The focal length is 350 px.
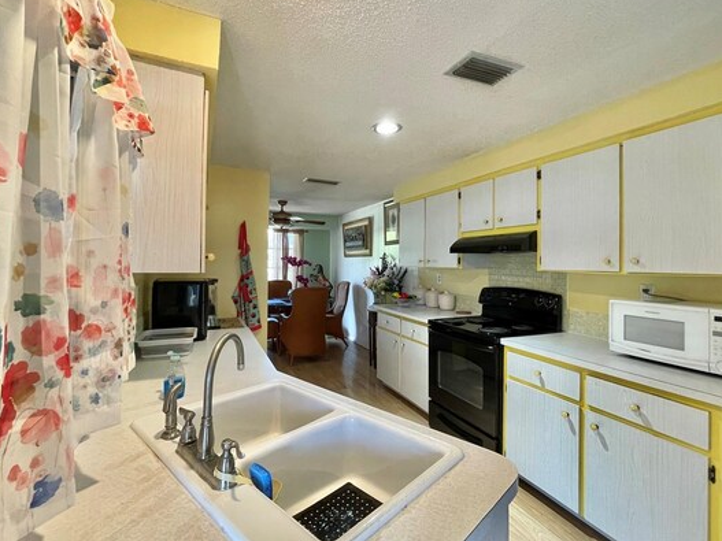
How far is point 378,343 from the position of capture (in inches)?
147

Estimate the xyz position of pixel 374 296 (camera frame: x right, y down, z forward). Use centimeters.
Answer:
(19, 34, 465)

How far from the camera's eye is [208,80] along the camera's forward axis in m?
1.25

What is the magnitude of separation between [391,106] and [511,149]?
1075 mm

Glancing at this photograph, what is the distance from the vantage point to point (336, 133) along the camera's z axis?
7.59ft

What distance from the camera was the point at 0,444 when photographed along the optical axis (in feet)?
1.31

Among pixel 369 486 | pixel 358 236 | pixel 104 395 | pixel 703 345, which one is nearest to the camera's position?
pixel 104 395

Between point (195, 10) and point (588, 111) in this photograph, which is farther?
point (588, 111)

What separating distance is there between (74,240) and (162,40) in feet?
2.93

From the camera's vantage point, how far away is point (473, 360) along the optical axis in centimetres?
233

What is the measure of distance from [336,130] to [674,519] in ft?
8.31

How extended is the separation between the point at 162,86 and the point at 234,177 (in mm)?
2304

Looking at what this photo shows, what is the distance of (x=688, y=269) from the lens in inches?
60.3

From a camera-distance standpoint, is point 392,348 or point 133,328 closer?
point 133,328

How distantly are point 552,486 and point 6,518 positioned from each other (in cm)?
220

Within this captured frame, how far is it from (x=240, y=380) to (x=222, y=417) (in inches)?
7.5

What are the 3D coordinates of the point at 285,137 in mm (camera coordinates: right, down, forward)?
(-532, -949, 2413)

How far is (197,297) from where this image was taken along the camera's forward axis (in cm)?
213

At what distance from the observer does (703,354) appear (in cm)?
142

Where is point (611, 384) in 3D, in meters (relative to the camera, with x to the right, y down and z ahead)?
(1.15, 0.51, 1.59)

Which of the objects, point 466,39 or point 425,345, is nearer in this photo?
point 466,39

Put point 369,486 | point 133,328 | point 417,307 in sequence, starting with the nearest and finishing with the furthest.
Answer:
point 133,328, point 369,486, point 417,307

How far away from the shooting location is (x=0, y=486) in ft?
1.33
